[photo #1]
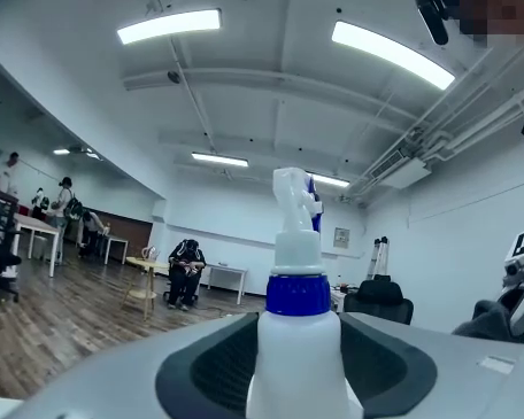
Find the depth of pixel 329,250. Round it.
14 feet
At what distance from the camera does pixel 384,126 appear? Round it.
7 feet
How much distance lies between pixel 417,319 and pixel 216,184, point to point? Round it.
18 feet
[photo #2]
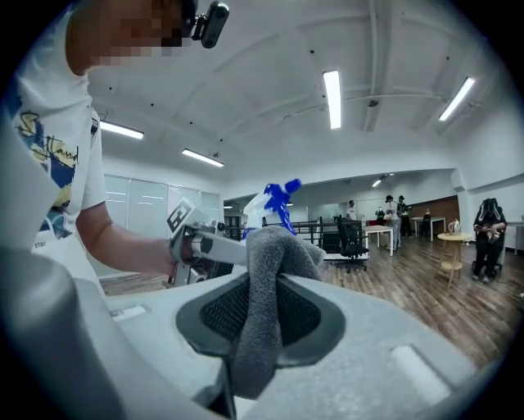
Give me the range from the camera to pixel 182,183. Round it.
11 feet
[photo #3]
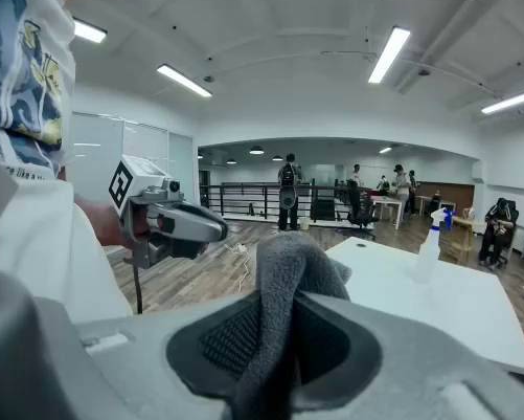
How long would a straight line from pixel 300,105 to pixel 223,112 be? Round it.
6 feet
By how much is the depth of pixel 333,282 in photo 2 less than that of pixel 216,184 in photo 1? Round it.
10 feet
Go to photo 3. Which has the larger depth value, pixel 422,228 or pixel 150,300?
pixel 422,228
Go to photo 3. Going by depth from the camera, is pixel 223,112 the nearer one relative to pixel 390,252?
no
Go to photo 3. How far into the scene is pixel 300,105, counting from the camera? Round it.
10 feet
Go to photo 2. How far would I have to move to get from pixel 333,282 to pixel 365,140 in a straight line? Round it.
11 feet
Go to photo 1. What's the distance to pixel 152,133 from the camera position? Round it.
12 feet
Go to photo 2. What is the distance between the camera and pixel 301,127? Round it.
9 feet
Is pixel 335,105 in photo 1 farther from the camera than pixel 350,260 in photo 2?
no
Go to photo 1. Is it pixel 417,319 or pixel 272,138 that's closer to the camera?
pixel 417,319
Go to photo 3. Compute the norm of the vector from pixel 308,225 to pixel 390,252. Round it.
10 feet
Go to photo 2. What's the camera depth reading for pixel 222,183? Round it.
15 feet
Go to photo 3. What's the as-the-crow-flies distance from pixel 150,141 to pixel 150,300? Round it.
10 feet
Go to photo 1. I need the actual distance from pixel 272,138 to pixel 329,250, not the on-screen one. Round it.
10 feet
